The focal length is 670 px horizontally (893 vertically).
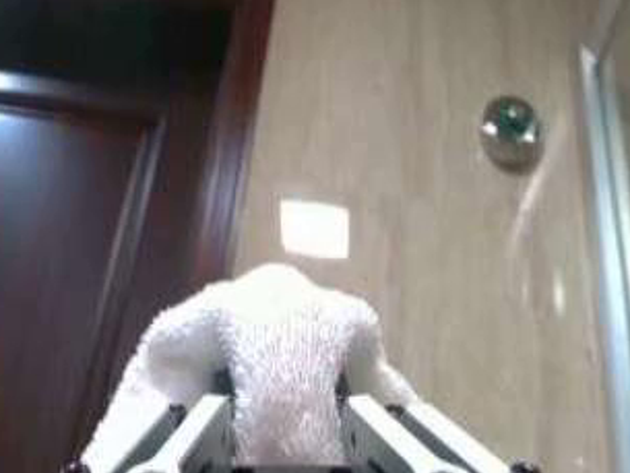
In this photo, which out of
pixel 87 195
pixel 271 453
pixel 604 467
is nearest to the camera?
pixel 271 453

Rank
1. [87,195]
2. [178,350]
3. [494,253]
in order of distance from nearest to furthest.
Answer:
[178,350], [494,253], [87,195]

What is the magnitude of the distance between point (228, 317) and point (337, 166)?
2.828 feet

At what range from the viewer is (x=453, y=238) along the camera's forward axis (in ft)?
3.319

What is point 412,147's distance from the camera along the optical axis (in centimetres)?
108.3

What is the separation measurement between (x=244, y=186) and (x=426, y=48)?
380 millimetres

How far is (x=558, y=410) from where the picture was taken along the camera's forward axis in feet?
2.966

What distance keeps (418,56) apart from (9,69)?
31.68 inches

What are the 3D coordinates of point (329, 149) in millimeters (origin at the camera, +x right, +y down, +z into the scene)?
(20, -106, 1078)

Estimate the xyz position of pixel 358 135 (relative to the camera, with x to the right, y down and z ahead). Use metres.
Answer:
(0.067, -0.124, 1.093)

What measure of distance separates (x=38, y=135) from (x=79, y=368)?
1.282 feet

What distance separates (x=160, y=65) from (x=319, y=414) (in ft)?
3.829

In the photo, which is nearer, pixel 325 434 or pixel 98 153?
pixel 325 434

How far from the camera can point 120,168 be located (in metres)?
1.181

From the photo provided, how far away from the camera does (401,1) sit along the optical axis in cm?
122.3

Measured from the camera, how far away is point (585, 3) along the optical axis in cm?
122.5

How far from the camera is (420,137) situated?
42.99 inches

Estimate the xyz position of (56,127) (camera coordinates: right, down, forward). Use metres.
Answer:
(-0.492, -0.156, 1.220)

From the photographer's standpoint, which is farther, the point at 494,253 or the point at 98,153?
the point at 98,153

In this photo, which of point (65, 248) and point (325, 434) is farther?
point (65, 248)

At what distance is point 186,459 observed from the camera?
14.6 cm

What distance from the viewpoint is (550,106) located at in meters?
1.123

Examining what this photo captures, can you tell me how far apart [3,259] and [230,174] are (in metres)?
0.418
